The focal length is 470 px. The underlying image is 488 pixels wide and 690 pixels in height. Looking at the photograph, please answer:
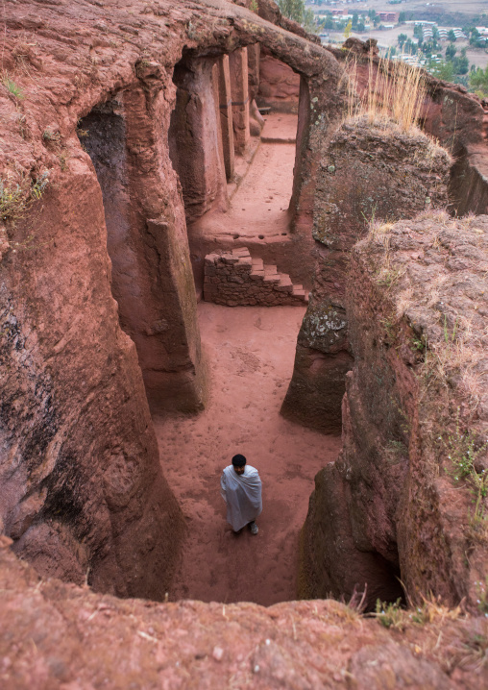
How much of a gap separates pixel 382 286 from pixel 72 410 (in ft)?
6.45

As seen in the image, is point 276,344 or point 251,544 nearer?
point 251,544

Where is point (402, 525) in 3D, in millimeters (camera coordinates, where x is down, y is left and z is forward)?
(812, -717, 2111)

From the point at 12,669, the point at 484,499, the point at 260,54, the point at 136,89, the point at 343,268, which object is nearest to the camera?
the point at 12,669

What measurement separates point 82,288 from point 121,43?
8.64 feet

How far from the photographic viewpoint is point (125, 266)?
4.91 m

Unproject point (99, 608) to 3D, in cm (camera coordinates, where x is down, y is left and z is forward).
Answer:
(78, 43, 139)

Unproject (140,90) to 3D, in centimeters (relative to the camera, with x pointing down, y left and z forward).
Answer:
(-228, 93, 420)

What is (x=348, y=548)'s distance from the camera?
3.04m

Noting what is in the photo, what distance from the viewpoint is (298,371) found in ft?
18.3

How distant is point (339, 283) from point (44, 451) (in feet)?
11.5

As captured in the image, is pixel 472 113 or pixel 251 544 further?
pixel 472 113

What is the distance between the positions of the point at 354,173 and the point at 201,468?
354 centimetres

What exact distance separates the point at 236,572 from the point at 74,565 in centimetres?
200

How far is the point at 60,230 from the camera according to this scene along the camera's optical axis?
8.58 ft

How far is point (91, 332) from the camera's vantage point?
9.55ft

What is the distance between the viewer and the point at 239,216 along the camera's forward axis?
8.98m

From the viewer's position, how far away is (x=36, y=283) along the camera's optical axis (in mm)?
2400

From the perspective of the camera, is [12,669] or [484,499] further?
[484,499]

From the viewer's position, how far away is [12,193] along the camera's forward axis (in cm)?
215

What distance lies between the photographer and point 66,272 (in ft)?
8.77

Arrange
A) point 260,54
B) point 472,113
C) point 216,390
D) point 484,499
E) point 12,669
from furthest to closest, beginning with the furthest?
point 260,54
point 472,113
point 216,390
point 484,499
point 12,669

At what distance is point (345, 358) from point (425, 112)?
657 centimetres
